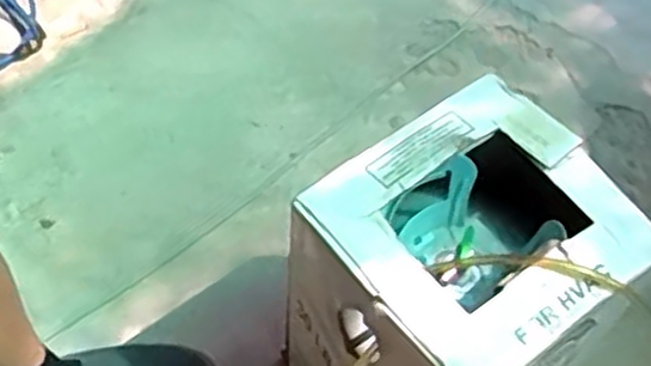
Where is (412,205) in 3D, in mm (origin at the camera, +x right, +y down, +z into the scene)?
(87, 22, 854)

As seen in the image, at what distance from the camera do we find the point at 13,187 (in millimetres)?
1233

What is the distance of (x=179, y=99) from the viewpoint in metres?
1.331

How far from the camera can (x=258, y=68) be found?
4.401ft

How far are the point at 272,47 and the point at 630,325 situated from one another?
67.6 centimetres

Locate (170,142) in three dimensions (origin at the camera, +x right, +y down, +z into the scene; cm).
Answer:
(-23.1, -5.9, 129.4)

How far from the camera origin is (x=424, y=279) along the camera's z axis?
716mm

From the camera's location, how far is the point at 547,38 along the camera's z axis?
1.382 metres

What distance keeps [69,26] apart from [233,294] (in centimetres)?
53.8

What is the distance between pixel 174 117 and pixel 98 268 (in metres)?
0.270

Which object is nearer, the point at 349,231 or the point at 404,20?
the point at 349,231

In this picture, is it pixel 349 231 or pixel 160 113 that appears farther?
pixel 160 113

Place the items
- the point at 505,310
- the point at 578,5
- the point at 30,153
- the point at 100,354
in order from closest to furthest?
1. the point at 505,310
2. the point at 100,354
3. the point at 30,153
4. the point at 578,5

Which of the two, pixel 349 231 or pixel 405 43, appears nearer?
pixel 349 231

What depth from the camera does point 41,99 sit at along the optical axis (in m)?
1.317

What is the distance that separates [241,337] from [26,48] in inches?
23.56

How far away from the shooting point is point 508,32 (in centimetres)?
139.8

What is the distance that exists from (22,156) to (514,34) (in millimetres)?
783

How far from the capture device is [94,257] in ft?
3.879

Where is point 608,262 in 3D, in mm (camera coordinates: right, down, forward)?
(246, 69, 739)

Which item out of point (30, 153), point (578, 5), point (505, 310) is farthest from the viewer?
point (578, 5)

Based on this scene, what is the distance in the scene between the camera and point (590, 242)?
744mm

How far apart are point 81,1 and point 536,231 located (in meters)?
0.928
